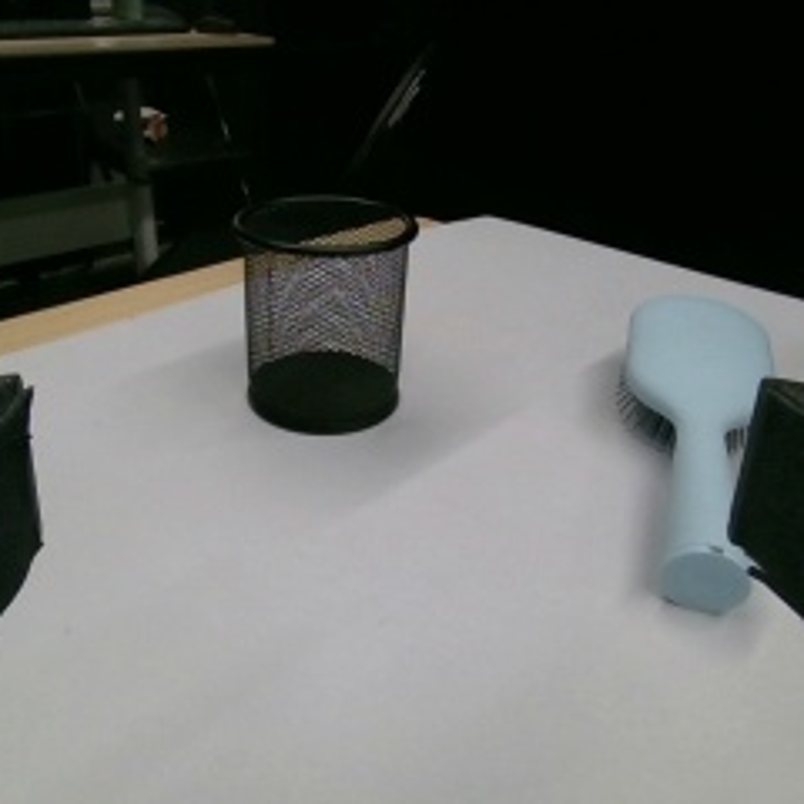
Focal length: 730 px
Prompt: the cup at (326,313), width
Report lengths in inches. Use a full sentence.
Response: The true width of the cup at (326,313) is 3.0 inches.

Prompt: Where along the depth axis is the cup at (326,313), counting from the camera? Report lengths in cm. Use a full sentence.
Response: Measured from the camera, the cup at (326,313) is 33.7 centimeters away.

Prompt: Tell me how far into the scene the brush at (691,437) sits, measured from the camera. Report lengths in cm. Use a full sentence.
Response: Relative to the camera, the brush at (691,437) sits at a depth of 32.0 centimeters.

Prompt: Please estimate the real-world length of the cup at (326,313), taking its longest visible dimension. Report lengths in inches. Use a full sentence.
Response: The span of the cup at (326,313) along its longest direction is 5.0 inches.

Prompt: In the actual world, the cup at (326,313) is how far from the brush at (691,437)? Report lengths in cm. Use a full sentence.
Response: The cup at (326,313) and the brush at (691,437) sit about 17.2 centimeters from each other.

